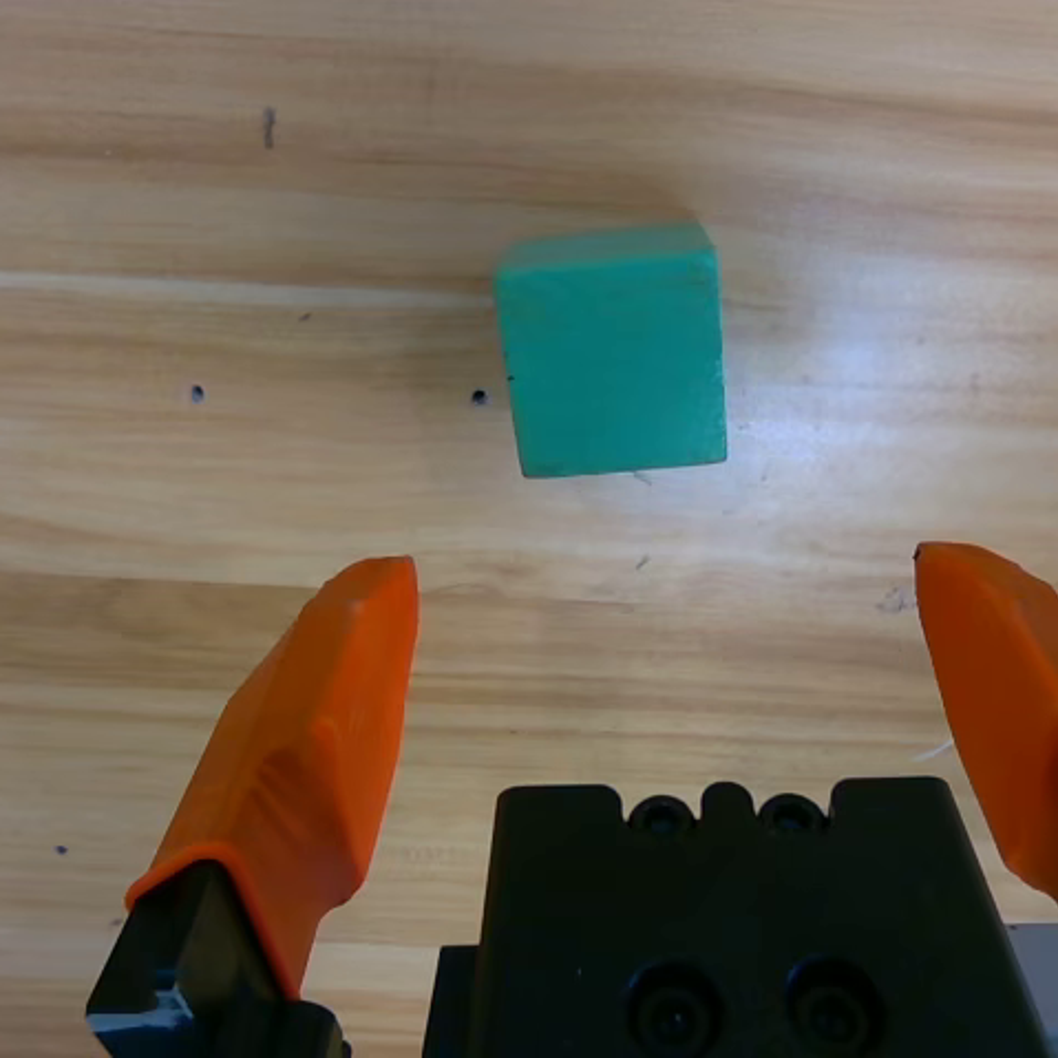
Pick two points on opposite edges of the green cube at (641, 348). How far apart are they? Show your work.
True size ~ 4.0 cm
Edges: (504, 362), (722, 340)
Apparent size = sqrt((722 - 504)**2 + (362 - 340)**2) = 219 px
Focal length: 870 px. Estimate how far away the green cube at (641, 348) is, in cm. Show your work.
Depth = focal length * true size / apparent size = 870 * 4.0 / 219 = 15.9 cm
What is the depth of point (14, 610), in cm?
23.4
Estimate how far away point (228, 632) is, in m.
0.24
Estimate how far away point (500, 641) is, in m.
0.24
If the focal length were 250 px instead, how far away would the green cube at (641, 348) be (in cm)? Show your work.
Depth = focal length * true size / apparent size = 250 * 4.0 / 219 = 4.6 cm
